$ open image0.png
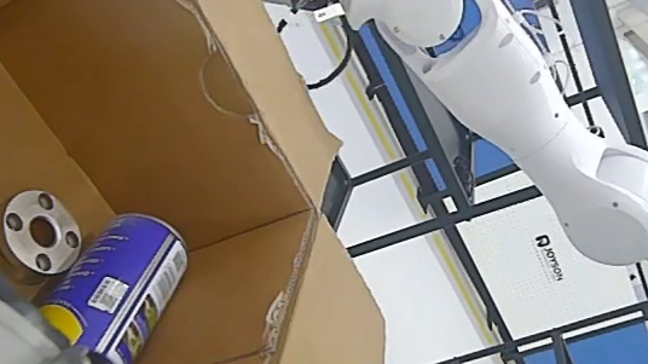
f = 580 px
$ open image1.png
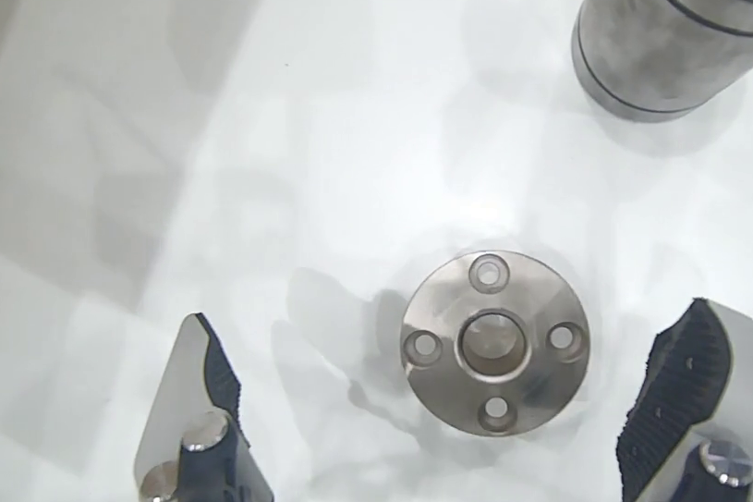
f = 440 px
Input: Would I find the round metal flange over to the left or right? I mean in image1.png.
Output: right
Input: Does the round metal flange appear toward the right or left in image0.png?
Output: left
